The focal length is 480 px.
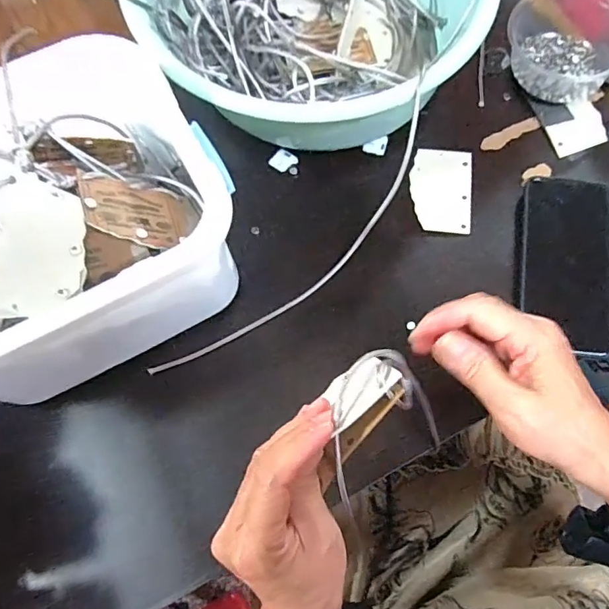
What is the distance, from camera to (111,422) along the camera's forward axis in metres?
0.410

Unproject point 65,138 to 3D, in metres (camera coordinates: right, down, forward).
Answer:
(-0.161, -0.110, 0.390)

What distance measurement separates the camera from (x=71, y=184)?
36.8 centimetres

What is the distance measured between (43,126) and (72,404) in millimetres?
205

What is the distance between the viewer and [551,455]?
0.765ft

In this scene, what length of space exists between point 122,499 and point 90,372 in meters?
0.103

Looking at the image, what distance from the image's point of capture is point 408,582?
1.454ft

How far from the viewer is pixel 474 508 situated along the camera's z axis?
49.0 cm

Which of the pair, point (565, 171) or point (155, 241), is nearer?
point (155, 241)

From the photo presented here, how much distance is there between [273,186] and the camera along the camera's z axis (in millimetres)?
475

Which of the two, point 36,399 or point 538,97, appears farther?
point 538,97

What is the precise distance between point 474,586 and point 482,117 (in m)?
0.459

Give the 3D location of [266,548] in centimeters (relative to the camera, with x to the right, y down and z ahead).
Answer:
(-1.8, 12.4, 23.1)

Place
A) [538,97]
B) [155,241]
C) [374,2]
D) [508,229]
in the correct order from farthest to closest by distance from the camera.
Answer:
[374,2]
[538,97]
[508,229]
[155,241]

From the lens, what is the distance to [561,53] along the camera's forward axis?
1.591 ft

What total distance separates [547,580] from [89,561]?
42.6 cm

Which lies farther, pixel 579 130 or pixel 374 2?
pixel 374 2

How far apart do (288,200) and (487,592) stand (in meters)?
0.419

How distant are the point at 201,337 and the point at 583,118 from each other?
41.4 centimetres

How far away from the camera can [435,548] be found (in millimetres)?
468

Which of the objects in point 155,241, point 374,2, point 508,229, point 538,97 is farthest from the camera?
point 374,2

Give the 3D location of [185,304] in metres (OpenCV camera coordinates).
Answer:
(-0.086, 0.005, 0.388)

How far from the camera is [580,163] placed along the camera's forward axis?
17.25 inches
